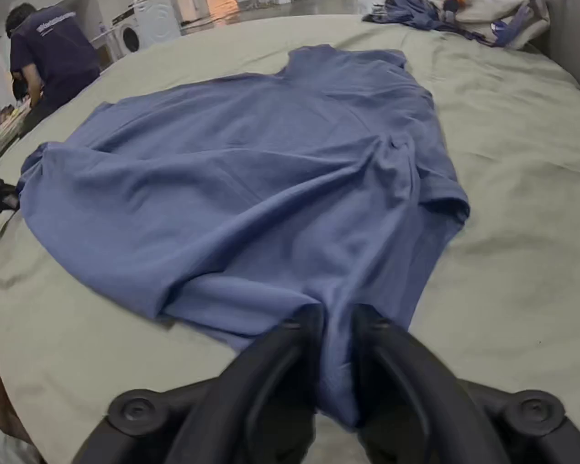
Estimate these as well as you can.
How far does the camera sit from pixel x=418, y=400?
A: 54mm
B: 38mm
A
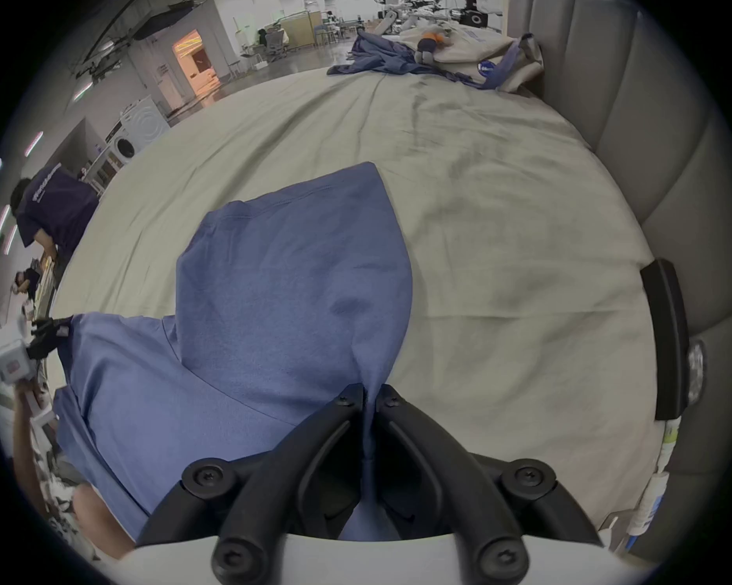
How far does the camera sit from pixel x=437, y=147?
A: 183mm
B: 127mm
A
